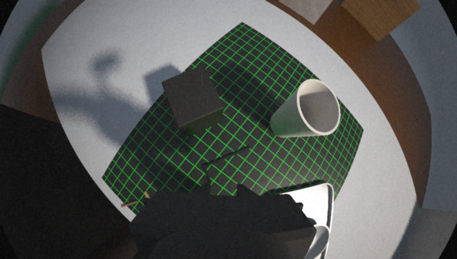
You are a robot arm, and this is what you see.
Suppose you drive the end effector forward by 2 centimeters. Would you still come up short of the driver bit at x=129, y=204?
Yes
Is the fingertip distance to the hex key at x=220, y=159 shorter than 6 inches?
Yes
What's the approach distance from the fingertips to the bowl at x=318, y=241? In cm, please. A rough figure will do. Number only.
4
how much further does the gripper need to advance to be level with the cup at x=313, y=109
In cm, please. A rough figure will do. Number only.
5
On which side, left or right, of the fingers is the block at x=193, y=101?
left
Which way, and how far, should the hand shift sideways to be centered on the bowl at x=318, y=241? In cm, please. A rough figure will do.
right 18
